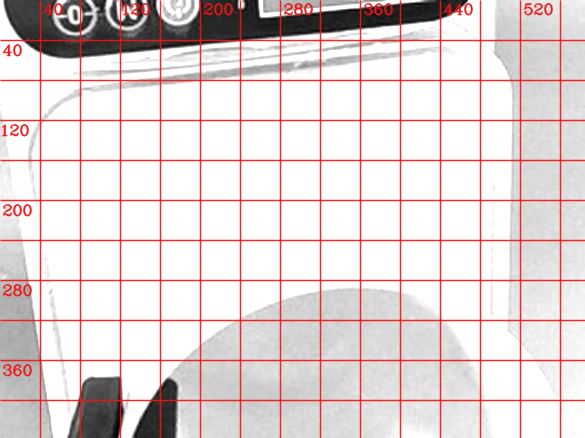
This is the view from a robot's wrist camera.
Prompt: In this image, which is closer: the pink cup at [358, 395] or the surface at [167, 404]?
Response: The surface at [167, 404].

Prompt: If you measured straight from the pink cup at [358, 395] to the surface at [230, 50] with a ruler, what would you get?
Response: 3.9 inches.

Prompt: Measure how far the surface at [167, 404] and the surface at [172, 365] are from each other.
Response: 0.4 inches.

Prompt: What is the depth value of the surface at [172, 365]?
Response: 5.8 inches.

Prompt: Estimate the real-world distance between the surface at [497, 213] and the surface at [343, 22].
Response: 3.2 inches.

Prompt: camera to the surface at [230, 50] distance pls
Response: 9.4 inches.

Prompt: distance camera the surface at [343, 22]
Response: 9.6 inches.

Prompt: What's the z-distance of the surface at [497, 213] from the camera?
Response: 10.9 inches.

